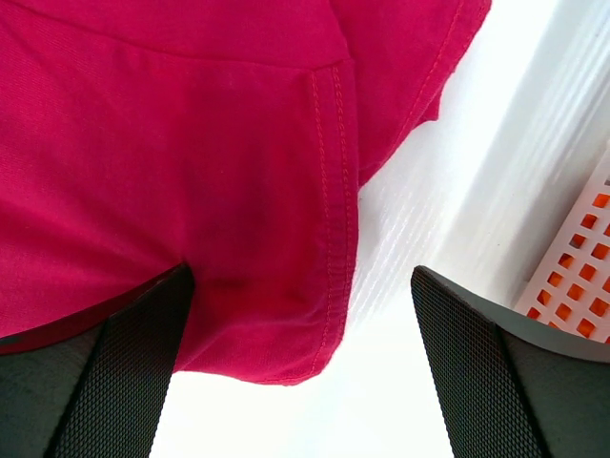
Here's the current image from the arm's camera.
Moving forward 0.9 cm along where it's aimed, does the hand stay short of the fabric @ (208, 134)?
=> yes
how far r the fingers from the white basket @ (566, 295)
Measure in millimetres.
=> ~126 mm
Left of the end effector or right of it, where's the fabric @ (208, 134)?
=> left
